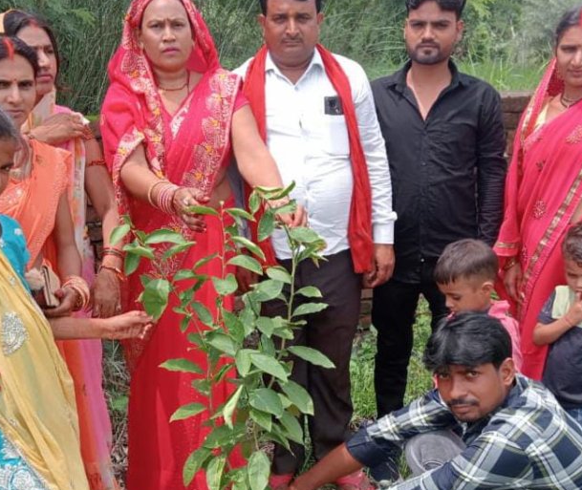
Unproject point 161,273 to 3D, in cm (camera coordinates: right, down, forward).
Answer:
(-43, 9, 254)

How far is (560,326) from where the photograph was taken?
8.66 ft

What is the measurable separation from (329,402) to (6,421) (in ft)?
4.33

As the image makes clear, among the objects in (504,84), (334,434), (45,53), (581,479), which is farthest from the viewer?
(504,84)

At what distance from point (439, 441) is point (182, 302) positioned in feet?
2.90

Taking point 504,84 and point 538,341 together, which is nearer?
point 538,341

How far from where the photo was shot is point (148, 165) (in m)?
2.49

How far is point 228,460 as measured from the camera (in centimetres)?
259

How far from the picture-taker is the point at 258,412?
201 centimetres

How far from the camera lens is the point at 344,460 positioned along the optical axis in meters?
2.32

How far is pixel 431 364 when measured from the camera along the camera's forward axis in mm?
2027

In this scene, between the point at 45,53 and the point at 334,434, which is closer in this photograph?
the point at 45,53

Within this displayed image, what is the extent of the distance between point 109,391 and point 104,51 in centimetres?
224

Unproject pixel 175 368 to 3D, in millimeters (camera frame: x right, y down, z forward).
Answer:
(-317, 338, 2109)

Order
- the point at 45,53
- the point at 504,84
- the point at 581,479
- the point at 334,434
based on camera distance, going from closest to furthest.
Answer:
the point at 581,479 < the point at 45,53 < the point at 334,434 < the point at 504,84

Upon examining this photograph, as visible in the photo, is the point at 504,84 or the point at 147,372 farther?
the point at 504,84

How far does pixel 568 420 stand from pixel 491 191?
44.9 inches

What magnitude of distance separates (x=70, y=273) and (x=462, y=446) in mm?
1278

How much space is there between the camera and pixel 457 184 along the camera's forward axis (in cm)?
292

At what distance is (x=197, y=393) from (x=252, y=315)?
0.68m

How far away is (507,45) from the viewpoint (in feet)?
26.6

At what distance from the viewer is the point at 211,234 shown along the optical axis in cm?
257

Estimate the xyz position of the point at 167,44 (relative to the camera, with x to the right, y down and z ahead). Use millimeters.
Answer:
(-384, -622, 2440)
